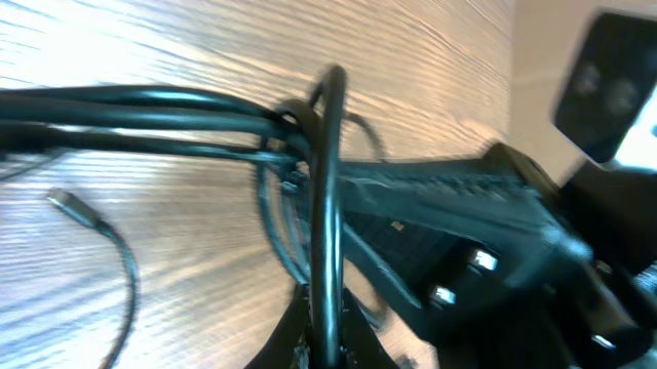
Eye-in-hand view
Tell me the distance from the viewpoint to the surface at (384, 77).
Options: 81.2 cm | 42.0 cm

42.0 cm

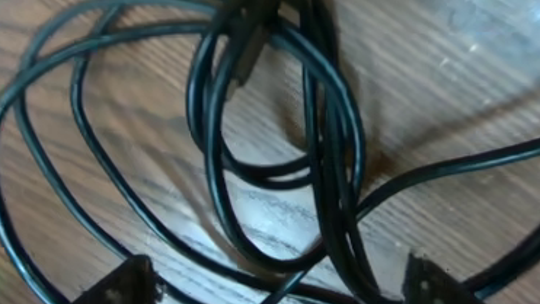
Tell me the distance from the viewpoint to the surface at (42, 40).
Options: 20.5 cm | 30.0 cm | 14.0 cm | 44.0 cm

20.5 cm

